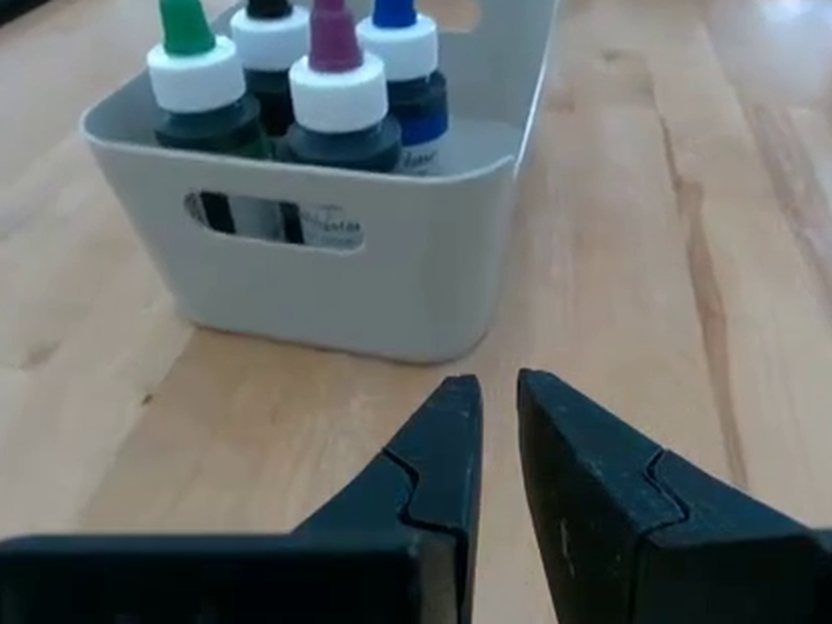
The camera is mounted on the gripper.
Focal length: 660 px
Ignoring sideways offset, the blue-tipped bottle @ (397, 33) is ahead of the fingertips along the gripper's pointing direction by 128 mm.
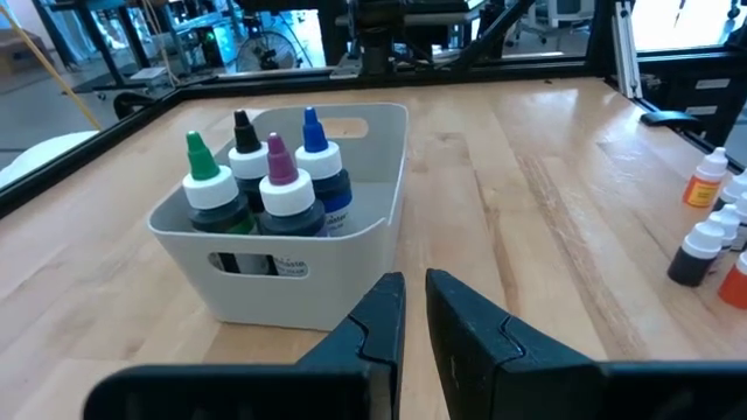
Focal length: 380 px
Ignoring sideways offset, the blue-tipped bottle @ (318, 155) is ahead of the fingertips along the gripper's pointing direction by 129 mm.
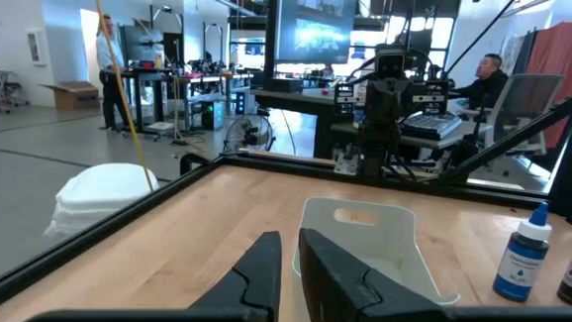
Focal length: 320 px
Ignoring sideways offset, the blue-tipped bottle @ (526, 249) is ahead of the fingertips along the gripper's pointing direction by 213 mm.
